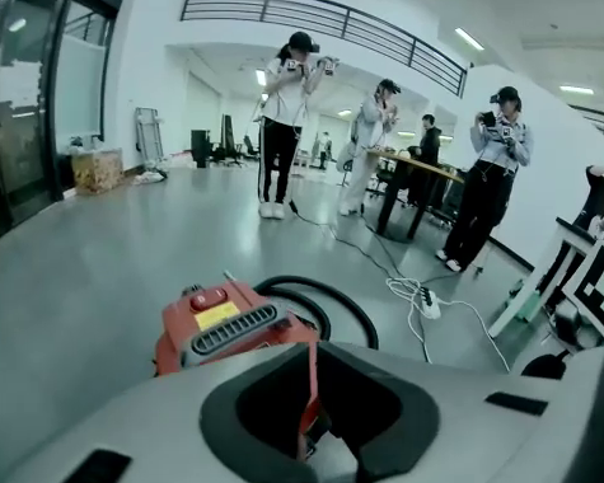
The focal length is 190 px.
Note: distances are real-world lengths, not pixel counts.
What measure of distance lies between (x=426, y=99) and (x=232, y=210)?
461.7 centimetres

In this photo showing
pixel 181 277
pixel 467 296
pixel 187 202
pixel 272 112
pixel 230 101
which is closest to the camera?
pixel 181 277

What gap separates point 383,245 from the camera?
162.4 centimetres

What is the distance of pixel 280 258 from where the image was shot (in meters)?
1.191

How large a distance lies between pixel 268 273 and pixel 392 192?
58.20 inches

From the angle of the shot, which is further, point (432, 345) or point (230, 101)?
point (230, 101)

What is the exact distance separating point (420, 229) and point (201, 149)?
4866mm

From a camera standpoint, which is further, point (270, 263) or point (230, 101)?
point (230, 101)

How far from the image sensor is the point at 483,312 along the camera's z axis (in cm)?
96.7

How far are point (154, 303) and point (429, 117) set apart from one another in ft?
14.072

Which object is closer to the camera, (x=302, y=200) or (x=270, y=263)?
(x=270, y=263)

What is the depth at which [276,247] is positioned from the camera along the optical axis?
4.281ft

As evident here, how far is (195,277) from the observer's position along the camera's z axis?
90.3cm

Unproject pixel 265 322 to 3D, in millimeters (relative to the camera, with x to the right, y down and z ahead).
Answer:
(-43, 93, 210)

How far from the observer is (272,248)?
1277 millimetres

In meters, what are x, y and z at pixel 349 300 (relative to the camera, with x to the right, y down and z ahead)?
(0.228, 0.288, 0.892)

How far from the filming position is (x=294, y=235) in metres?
1.505

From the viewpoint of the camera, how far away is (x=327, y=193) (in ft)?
10.079

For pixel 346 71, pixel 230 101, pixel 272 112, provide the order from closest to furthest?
pixel 272 112
pixel 346 71
pixel 230 101

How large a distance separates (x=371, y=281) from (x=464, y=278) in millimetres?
1012

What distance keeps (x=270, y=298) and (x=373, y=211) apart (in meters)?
2.222

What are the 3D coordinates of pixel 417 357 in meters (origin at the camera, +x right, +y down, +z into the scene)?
(0.493, 0.499, 0.663)

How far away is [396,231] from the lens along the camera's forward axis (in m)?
1.992
